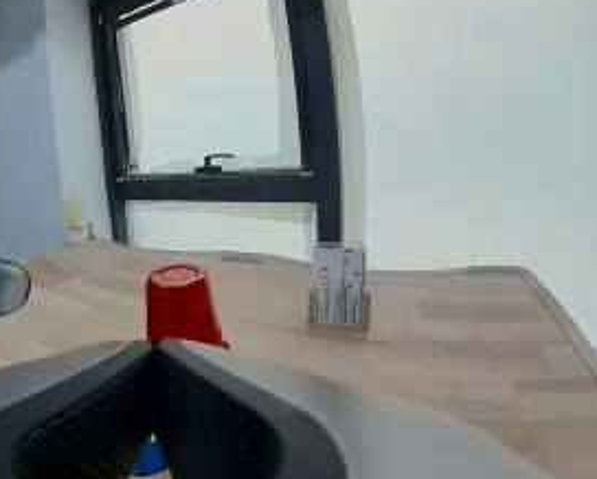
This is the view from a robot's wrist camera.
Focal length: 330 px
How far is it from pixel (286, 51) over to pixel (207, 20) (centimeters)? 34.0 centimeters
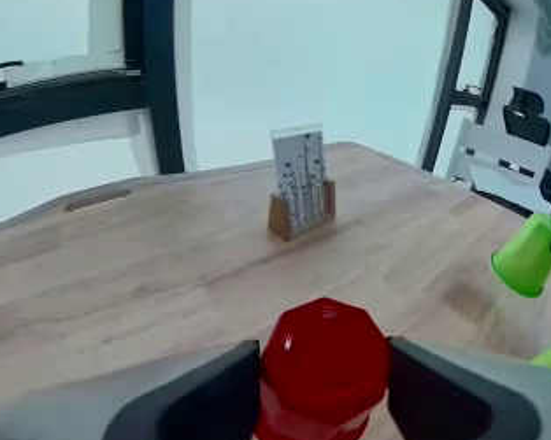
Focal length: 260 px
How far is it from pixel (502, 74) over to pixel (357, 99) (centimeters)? 178.6 centimeters
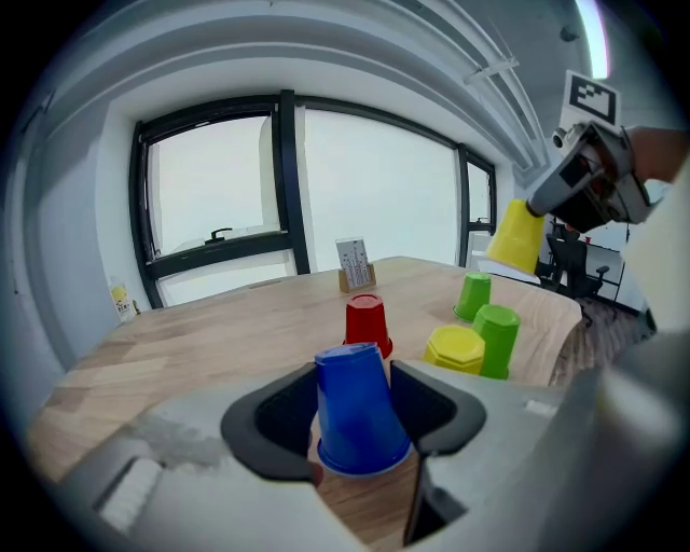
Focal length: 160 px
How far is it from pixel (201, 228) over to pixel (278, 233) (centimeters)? 46.0 centimeters
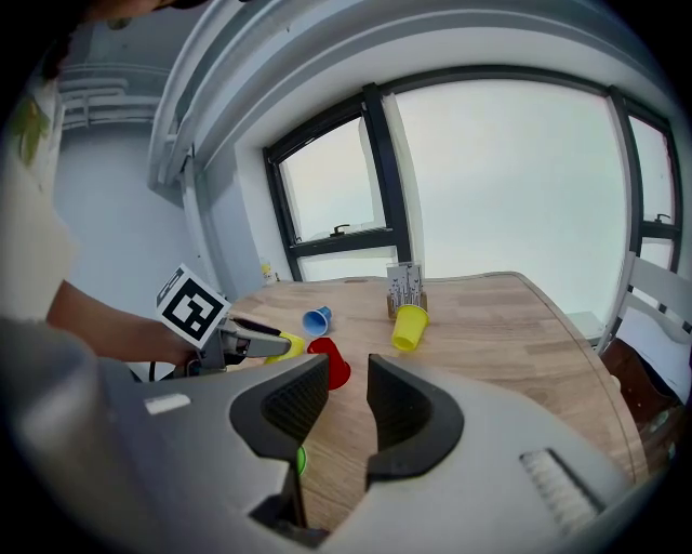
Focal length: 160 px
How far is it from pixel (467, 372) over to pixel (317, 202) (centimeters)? 122.1 centimeters
